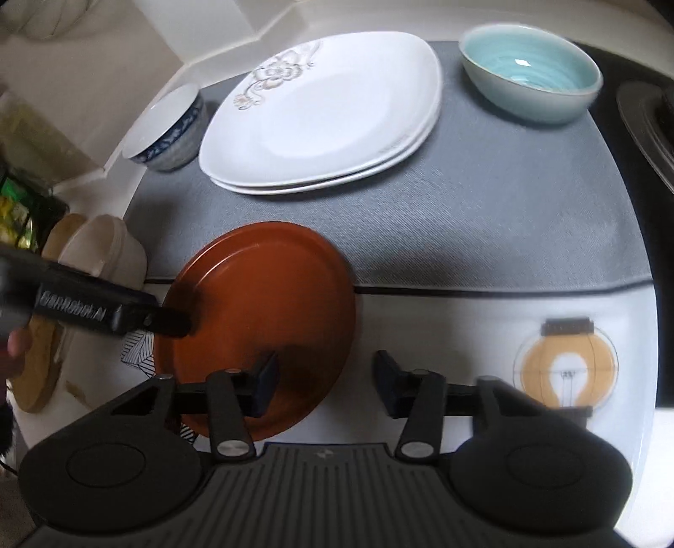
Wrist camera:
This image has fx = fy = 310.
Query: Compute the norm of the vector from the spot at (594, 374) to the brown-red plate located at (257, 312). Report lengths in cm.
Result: 20.7cm
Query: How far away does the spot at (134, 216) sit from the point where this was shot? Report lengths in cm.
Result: 31.0cm
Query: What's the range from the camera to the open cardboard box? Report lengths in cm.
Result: No open cardboard box in view
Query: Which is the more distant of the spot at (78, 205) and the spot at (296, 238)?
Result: The spot at (78, 205)
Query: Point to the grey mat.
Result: (485, 219)
